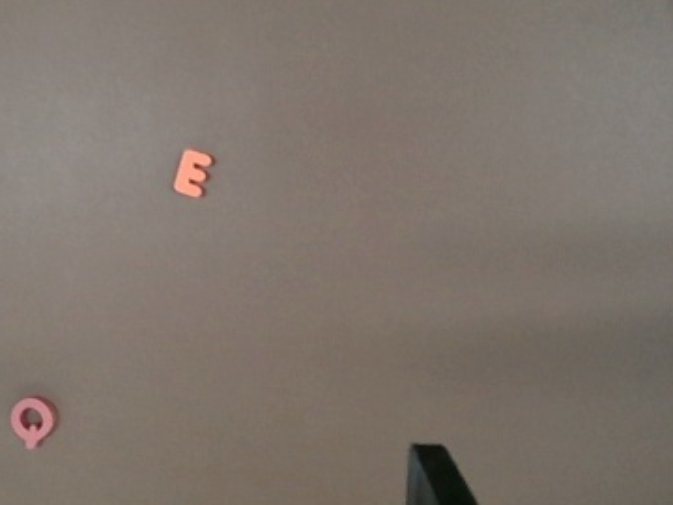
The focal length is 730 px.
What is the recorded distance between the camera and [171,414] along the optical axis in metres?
0.535

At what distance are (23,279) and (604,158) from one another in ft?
1.401

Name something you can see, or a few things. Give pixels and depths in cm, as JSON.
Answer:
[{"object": "pink letter", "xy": [32, 421], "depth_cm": 53.3}]

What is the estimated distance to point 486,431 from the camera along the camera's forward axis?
1.768ft

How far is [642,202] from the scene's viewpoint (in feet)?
1.720

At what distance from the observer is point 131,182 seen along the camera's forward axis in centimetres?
51.7

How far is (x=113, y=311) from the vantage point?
527 millimetres

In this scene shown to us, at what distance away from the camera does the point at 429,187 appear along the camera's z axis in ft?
1.708

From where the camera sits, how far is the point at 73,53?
1.662ft

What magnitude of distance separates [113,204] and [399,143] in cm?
21.2

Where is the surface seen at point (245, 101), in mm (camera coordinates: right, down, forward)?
(-65, -108, 512)

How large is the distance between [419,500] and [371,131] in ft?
1.289

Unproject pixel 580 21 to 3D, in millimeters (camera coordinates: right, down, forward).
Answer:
(166, -159, 511)

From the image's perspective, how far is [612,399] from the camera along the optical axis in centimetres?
53.8

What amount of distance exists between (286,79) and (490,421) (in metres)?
0.282
